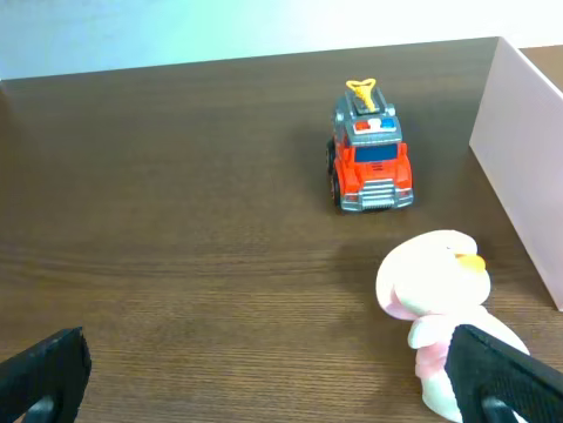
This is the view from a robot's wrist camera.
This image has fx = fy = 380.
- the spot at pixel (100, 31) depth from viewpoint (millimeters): 588
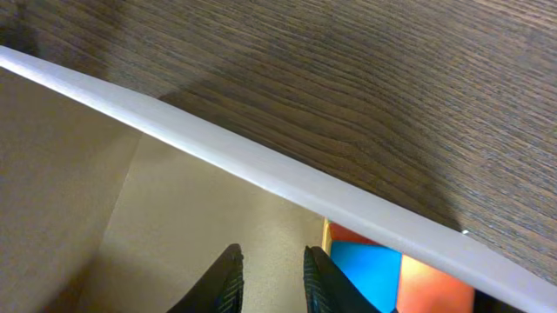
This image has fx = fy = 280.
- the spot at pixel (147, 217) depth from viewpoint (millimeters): 167
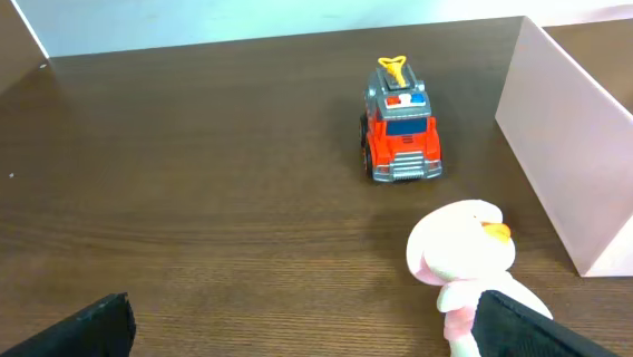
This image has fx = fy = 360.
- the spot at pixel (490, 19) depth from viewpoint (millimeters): 553
